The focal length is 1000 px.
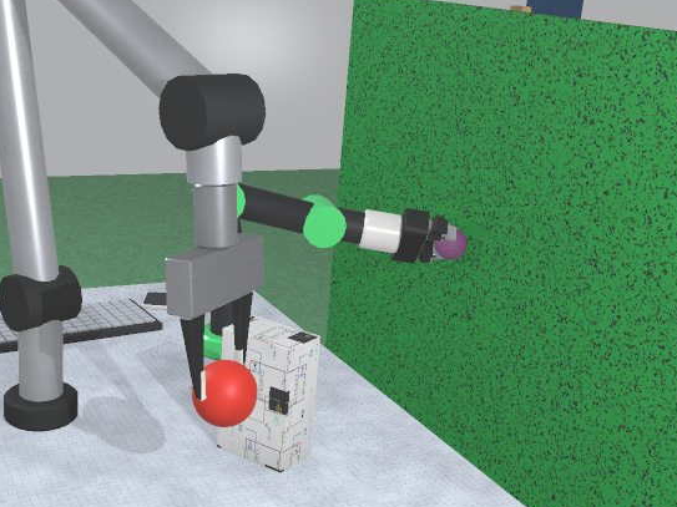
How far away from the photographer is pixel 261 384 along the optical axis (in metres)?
1.22

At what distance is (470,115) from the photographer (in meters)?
1.62

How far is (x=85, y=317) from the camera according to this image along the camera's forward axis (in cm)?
164.0

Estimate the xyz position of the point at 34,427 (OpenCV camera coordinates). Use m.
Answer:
(-0.390, 0.224, 1.272)

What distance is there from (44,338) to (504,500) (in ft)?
1.99

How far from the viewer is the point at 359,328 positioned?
1.99 m

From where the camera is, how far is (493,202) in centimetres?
158.1

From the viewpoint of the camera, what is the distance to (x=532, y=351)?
151.5 cm

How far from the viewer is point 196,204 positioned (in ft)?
3.31

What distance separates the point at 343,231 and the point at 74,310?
0.48 meters

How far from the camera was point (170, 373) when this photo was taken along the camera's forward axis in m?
1.49

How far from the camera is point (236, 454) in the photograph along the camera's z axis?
4.139ft

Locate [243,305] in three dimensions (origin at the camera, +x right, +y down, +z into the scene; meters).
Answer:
(-0.103, 0.057, 1.081)

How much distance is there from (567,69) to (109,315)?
2.706 ft

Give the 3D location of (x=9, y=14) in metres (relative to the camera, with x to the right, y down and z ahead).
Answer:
(-0.394, -0.286, 1.199)

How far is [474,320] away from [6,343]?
0.74 m
